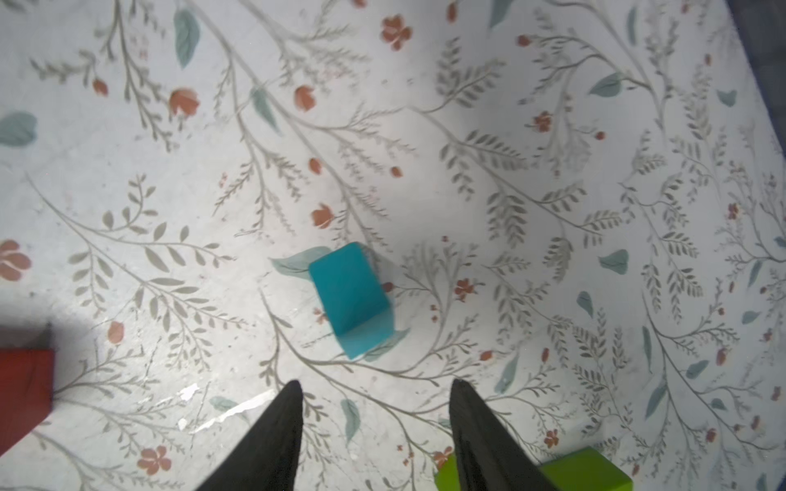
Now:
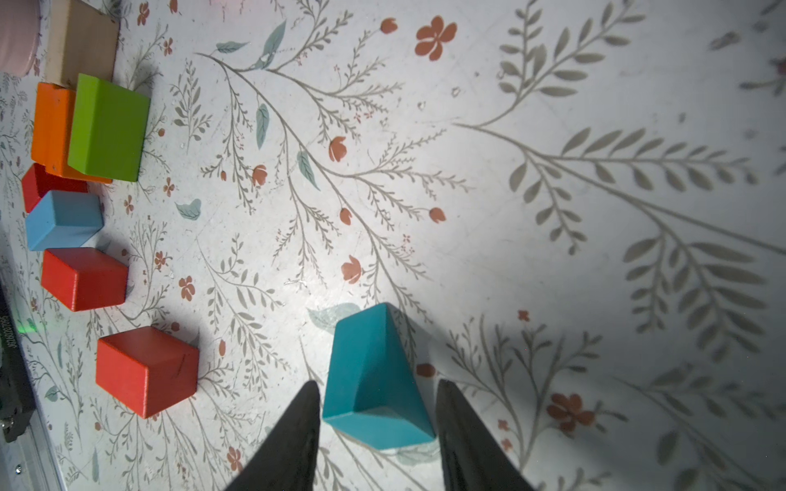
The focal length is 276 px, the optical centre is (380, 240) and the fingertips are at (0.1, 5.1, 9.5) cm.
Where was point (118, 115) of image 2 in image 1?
out of view
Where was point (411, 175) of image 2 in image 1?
[377, 138]
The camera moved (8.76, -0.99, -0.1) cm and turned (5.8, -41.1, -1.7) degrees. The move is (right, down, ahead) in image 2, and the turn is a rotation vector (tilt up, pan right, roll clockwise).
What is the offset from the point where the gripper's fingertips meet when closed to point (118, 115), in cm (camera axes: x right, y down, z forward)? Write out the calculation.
In image 1: out of view, so can't triangulate
Estimated depth ≈ 19.1 cm
Right of the camera ≈ -18.2 cm
Down from the camera ≈ -8.1 cm
From the fingertips = (right, down, depth) - fingertips = (-18.2, -8.1, 19.1) - (0.1, 5.1, 9.5) = (-18.3, -13.2, 9.6) cm
Would closing now pinch that exact spot? no
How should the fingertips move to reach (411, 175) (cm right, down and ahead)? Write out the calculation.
In image 1: (377, 138)
Lens distortion: small
Without the rotation = (377, 138) rotated by (-5.8, 41.1, 1.7) degrees = (615, 147)
Shift in x = 615 - 411 = 204 px
Pixels from centre = 615 - 380 = 235 px
Depth = (focal length · move right - pixels from centre · move ahead) / shift = (276 · 8.76 - 235 · (-0.1)) / 204 = (2417.76 - (-23.5)) / 204 = 2441.26 / 204 = 12.0 cm
Right of the camera ≈ 1.4 cm
Down from the camera ≈ -2.6 cm
From the fingertips = (right, down, depth) - fingertips = (1.4, -2.6, 12.0) - (0.1, 5.1, 9.5) = (1.3, -7.7, 2.5) cm
Would closing now pinch that exact spot? no
